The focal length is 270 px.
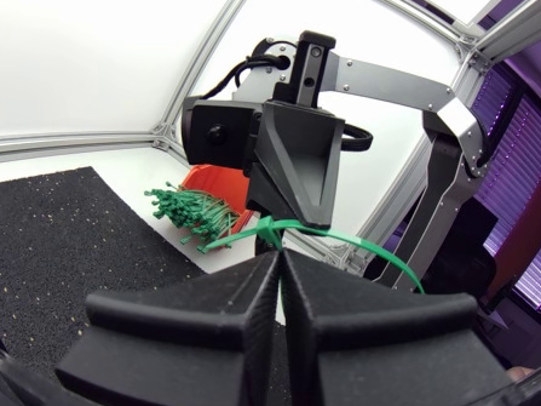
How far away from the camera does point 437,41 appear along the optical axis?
577 millimetres

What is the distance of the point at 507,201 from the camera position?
1937 millimetres

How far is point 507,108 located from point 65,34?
3021 millimetres

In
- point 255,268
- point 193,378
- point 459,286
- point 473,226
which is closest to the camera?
point 193,378

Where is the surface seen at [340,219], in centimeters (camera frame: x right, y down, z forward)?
(20.3, 5.1, 77.6)

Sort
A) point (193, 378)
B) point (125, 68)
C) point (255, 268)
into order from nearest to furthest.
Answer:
1. point (193, 378)
2. point (255, 268)
3. point (125, 68)

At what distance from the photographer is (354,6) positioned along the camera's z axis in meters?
0.622

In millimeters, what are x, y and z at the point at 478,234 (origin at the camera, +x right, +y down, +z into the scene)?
(1386, 242, 1447)

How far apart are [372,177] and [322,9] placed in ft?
1.707

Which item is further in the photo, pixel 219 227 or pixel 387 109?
pixel 387 109

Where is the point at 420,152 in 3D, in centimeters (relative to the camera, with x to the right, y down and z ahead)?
(39.8, -12.9, 64.1)

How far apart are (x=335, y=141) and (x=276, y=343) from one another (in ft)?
1.191

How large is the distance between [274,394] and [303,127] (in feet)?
1.123

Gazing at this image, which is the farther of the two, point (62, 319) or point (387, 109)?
point (387, 109)

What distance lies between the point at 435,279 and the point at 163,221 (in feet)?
4.027

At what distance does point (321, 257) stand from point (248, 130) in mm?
641

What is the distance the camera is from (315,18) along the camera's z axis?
0.663m

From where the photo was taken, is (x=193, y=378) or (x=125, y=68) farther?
(x=125, y=68)

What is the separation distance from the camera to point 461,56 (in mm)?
545

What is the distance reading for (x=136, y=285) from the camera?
0.352 m

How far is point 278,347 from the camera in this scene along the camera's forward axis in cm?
39.5

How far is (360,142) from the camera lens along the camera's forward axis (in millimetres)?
233

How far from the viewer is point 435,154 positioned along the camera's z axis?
31.0 centimetres
